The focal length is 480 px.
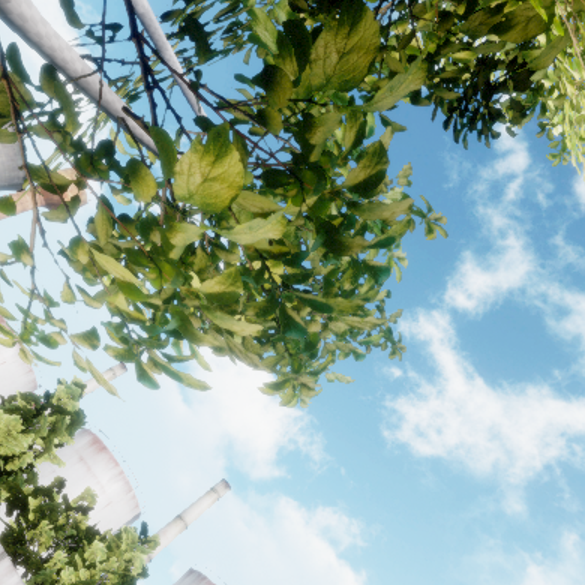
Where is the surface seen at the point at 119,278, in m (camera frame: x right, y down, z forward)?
(-0.72, -0.06, 1.94)

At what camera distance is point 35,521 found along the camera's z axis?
24.0 meters

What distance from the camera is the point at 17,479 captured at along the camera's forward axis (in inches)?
1046

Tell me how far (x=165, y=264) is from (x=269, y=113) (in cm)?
91

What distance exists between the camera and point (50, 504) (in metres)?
23.8

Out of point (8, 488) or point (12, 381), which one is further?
point (12, 381)

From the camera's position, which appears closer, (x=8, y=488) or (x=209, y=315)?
(x=209, y=315)

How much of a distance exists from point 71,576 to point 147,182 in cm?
2574

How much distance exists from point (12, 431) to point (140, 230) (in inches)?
1099

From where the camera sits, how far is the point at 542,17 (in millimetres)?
2162

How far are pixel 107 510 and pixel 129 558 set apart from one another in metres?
34.1

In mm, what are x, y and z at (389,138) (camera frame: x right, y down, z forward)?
(472, -762, 2419)

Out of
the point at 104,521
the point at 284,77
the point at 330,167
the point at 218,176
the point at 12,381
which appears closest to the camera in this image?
the point at 218,176

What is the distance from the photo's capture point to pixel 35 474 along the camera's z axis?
27.6 metres

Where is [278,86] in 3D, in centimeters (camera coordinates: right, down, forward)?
(-5, -71, 168)

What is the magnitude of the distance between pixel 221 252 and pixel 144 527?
25.5 m

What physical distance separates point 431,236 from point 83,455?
59116 millimetres

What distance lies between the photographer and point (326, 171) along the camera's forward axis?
7.77 feet

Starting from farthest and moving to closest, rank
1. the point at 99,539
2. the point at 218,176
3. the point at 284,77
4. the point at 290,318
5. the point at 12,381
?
the point at 12,381
the point at 99,539
the point at 290,318
the point at 284,77
the point at 218,176

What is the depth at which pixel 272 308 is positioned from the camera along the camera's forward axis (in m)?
2.16

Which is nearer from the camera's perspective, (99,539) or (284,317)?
(284,317)

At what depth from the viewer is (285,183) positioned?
1853mm

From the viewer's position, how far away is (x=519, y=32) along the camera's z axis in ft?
7.18
